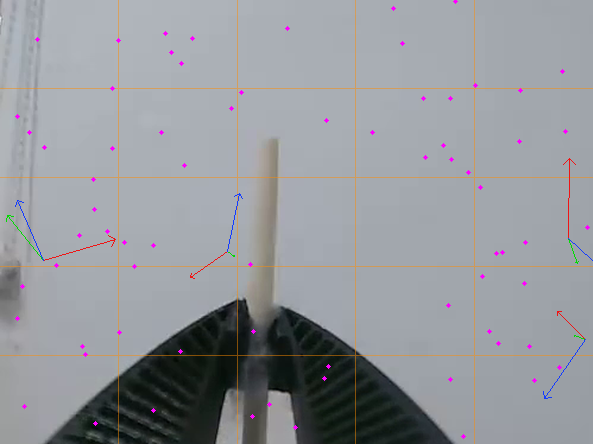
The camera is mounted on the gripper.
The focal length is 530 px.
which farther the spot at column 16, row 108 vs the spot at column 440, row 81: The spot at column 16, row 108.
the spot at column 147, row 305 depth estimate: 47.0 centimetres.
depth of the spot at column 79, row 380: 50.8 centimetres.
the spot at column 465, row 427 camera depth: 35.7 centimetres.
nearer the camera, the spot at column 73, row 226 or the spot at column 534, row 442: The spot at column 534, row 442.
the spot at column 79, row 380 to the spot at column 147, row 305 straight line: 11.2 centimetres.
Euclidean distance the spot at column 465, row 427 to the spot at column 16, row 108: 49.6 centimetres.
